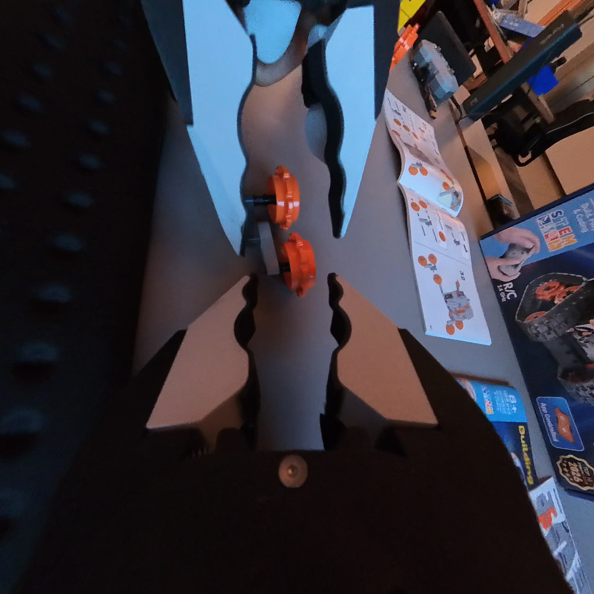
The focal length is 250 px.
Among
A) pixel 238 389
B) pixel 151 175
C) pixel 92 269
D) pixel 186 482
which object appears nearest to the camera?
pixel 186 482

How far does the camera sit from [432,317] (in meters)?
0.248

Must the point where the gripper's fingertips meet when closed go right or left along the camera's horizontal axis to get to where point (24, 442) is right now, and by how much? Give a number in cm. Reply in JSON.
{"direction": "left", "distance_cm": 8.4}

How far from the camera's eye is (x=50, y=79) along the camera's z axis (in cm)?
11.5

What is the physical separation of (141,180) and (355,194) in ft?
0.376

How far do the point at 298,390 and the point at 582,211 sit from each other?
14.99 inches

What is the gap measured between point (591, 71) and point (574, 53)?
0.554 meters

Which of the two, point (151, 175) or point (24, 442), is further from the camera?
point (151, 175)

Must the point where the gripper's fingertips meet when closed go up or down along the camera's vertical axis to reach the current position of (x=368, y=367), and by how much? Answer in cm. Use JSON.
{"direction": "down", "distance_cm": 3.5}

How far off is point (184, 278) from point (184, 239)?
0.025 meters

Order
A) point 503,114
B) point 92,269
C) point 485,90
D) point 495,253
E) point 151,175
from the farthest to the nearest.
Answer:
point 503,114 > point 485,90 > point 495,253 > point 151,175 > point 92,269

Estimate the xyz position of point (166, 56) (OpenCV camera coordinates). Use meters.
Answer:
(-0.048, -0.088, 0.091)

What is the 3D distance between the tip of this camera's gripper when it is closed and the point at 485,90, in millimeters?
716

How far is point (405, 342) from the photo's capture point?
87 mm

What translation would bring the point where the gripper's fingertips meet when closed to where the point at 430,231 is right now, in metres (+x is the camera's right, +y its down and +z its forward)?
(0.158, -0.063, 0.140)

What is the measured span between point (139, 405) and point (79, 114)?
0.454ft

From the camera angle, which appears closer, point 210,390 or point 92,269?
point 210,390

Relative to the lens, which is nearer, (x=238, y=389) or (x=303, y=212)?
(x=238, y=389)

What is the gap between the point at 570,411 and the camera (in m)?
0.272

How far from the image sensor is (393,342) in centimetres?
8.7

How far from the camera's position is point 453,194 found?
34.2 centimetres

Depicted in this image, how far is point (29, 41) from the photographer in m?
0.115

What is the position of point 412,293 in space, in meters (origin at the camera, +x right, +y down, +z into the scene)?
(0.114, -0.004, 0.247)

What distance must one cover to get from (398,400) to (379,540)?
3.2cm

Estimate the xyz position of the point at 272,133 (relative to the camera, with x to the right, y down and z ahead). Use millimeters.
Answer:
(-21, -141, 214)

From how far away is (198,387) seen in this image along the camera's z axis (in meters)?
0.071

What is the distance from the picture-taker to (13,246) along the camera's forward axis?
9.0cm
